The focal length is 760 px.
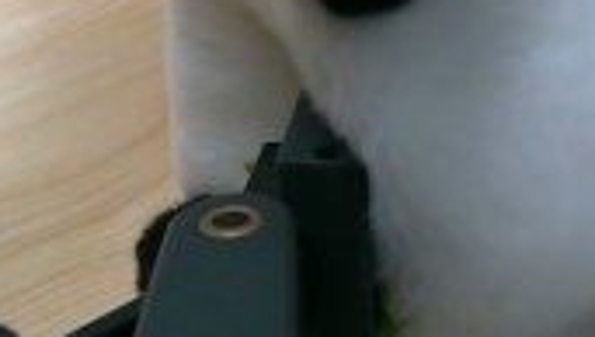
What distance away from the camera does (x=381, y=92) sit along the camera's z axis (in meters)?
0.081

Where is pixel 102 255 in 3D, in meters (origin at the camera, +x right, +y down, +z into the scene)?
(-0.053, 0.024, 0.228)

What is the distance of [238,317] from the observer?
0.209 feet

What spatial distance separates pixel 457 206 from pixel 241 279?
25 millimetres

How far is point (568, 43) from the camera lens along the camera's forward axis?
0.234 feet

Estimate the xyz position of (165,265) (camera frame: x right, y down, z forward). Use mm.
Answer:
(-11, 8, 71)

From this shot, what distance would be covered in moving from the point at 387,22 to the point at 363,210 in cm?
2.0

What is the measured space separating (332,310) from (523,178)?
0.083 ft

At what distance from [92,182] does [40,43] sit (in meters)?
0.067

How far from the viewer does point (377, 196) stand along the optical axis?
84 mm

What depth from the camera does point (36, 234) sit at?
0.756 ft

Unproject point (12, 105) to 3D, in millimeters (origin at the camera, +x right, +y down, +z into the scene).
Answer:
(-90, -21, 261)

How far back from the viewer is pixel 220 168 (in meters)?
0.143

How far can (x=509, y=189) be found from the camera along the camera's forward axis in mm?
77

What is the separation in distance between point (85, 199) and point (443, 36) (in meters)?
0.183

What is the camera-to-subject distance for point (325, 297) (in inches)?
3.31

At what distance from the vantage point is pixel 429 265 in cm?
8.4

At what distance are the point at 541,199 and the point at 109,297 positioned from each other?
0.540 feet
